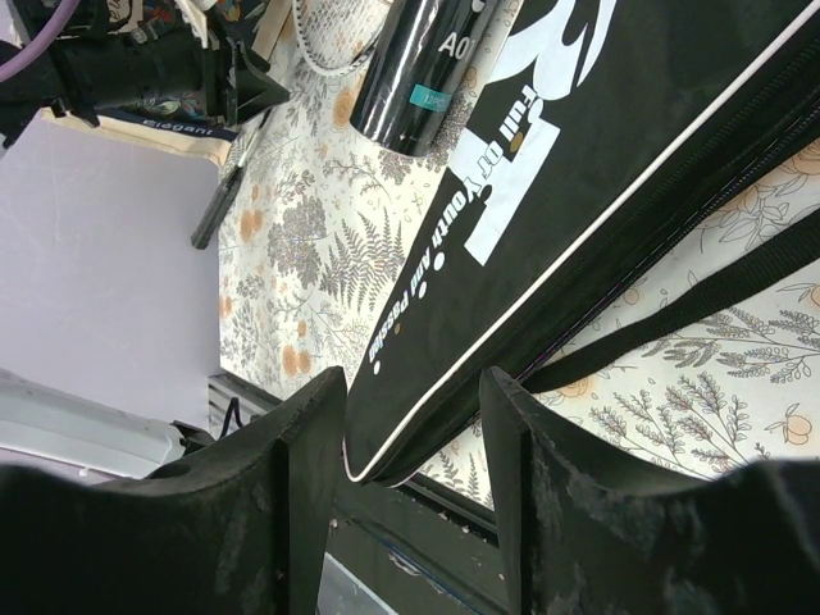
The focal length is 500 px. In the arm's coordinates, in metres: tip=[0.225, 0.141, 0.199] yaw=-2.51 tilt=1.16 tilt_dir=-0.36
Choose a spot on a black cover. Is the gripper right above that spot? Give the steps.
Black cover: at (661, 96)
Spot straight below the gripper: (683, 348)
Error right in the picture ≈ 0.024 m (as if seen from straight overhead; perspective puts the point's pixel left of the landing spot)
Error up in the picture ≈ 0.106 m
Picture right, in the arm's axes = (cos(yaw), sin(yaw)) = (cos(-2.51), sin(-2.51)) = (-0.807, -0.590)
Picture up, in the arm's axes = (-sin(yaw), cos(yaw)) = (0.590, -0.807)
Move = error right · picture right + error up · picture up = 0.024 · (-0.807, -0.590) + 0.106 · (0.590, -0.807) = (0.043, -0.100) m
Goal = tip + move = (0.225, 0.141) + (0.043, -0.100) = (0.268, 0.041) m
Distance to move = √(0.043² + (-0.100)²) = 0.109 m
Lined up (within 0.02 m)? 0.109 ≥ 0.02, so no
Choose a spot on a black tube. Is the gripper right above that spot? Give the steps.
Black tube: at (431, 37)
Spot straight below the gripper: (683, 348)
Error right in the picture ≈ -0.131 m
Error up in the picture ≈ 0.202 m
Picture right, in the arm's axes = (cos(yaw), sin(yaw)) = (cos(-2.51), sin(-2.51)) = (-0.807, -0.590)
Picture up, in the arm's axes = (-sin(yaw), cos(yaw)) = (0.590, -0.807)
Move = error right · picture right + error up · picture up = -0.131 · (-0.807, -0.590) + 0.202 · (0.590, -0.807) = (0.225, -0.086) m
Goal = tip + move = (0.225, 0.141) + (0.225, -0.086) = (0.450, 0.055) m
Distance to move = √(0.225² + (-0.086)²) = 0.241 m
Lined up (within 0.02 m)? 0.241 ≥ 0.02, so no
